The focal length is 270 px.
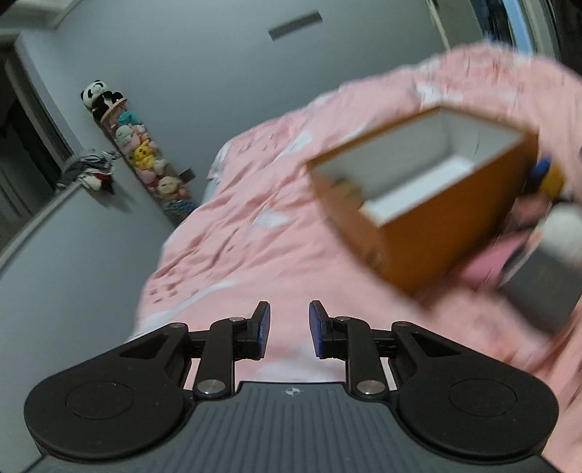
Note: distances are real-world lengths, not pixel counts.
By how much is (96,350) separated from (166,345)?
1.277 m

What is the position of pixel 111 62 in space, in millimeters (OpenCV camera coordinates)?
(-1413, -1414, 1414)

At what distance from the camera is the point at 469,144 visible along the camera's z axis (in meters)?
0.389

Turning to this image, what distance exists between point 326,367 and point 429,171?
41.1cm

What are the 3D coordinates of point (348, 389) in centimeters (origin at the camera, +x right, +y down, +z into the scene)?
(1.4, 3.7, 6.0)

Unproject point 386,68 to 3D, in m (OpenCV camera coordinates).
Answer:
(0.757, -1.388, 1.750)

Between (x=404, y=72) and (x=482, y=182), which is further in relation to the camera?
(x=404, y=72)

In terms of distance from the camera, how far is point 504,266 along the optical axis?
8.12 inches

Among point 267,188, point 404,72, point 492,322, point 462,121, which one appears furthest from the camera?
point 404,72

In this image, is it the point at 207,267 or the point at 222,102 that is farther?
the point at 222,102

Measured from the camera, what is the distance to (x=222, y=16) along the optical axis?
143.7 centimetres

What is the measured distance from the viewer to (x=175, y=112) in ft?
5.844

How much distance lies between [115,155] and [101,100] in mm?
594

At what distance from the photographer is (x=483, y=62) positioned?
2.314 ft

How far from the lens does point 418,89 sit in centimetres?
64.5

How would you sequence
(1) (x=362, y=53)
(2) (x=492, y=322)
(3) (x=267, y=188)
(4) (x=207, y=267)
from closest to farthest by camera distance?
(2) (x=492, y=322), (4) (x=207, y=267), (3) (x=267, y=188), (1) (x=362, y=53)

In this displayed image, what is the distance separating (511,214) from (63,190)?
1.809 meters

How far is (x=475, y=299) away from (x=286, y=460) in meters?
0.293

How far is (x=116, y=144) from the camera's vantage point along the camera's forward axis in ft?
5.512

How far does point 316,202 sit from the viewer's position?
0.475 metres

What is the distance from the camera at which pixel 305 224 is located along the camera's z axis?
1.392 ft

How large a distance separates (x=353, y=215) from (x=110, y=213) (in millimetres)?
1647
